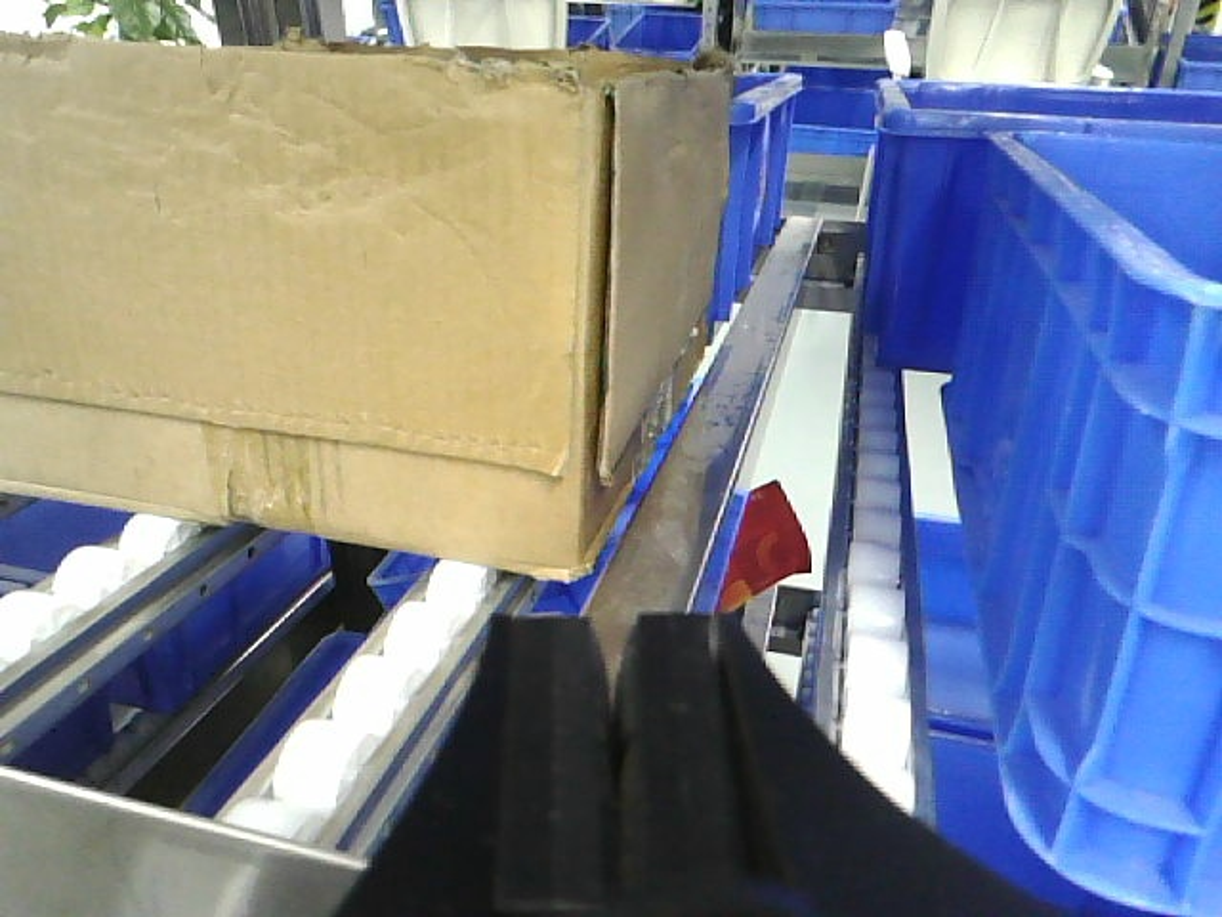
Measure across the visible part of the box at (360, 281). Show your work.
Real span ≈ 19.7 cm
Opposite edges: (354, 542), (367, 51)
Span in the image = √((367 − 354)² + (542 − 51)²) = 491 px
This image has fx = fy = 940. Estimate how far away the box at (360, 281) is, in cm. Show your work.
Depth = focal length × real span / span in the image = 940 × 19.7 / 491 = 37.7 cm
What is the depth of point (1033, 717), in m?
0.28
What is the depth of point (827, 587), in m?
0.41
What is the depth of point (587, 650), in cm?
10.4
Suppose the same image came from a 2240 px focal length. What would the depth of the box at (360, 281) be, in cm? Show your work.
Depth = focal length × real span / span in the image = 2240 × 19.7 / 491 = 89.9 cm
